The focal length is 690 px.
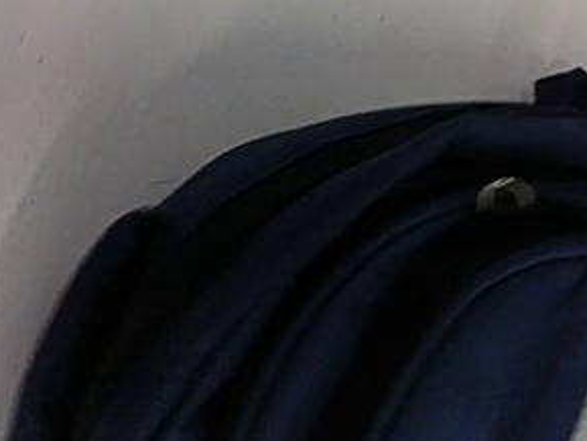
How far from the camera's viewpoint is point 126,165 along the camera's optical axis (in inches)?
9.68

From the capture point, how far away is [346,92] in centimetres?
28.8

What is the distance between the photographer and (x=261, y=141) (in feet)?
0.86

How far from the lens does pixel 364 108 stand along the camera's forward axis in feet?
0.96

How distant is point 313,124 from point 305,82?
0.03 meters

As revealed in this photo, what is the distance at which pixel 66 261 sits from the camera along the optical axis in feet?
0.77

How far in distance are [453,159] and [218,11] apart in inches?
4.47

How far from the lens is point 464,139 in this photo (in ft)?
0.69

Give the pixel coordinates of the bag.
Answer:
[535,391]

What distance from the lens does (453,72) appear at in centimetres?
31.4

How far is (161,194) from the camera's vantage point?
252 millimetres

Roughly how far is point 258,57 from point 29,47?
0.296 feet

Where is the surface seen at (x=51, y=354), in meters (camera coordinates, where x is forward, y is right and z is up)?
(0.226, -0.084, -0.046)

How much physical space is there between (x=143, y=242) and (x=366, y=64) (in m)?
0.12

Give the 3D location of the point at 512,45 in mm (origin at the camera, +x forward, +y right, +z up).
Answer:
(332, 111, 89)
